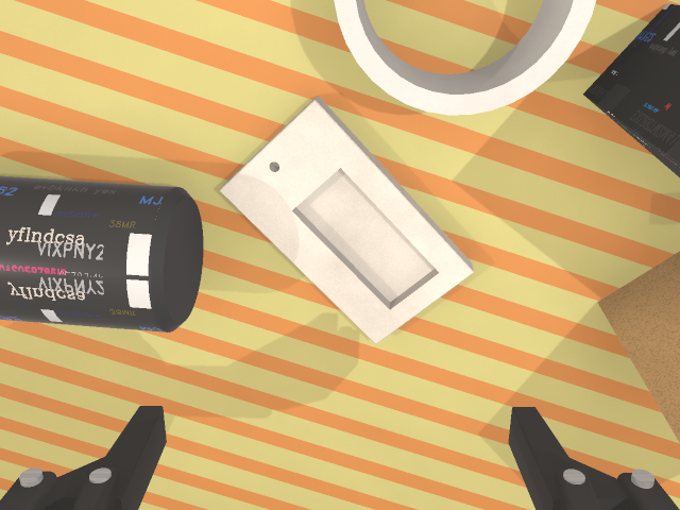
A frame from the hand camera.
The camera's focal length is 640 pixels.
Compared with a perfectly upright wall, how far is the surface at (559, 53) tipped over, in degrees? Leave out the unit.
90

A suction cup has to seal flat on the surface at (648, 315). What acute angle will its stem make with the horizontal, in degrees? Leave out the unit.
0

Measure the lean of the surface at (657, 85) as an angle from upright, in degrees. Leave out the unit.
0

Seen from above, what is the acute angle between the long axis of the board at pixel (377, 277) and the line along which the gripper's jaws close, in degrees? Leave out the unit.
47

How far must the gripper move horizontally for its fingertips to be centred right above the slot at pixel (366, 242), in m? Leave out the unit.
0.008

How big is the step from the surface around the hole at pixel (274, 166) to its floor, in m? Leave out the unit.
0.009

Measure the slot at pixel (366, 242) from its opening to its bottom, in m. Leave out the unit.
0.008

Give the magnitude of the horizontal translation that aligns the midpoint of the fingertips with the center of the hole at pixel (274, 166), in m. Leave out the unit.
0.050

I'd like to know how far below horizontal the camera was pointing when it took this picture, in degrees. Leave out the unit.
65

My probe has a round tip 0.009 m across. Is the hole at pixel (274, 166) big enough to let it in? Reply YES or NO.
NO.

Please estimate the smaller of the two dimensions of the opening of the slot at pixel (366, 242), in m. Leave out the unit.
0.032

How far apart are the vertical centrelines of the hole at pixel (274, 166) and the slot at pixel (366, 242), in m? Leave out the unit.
0.056

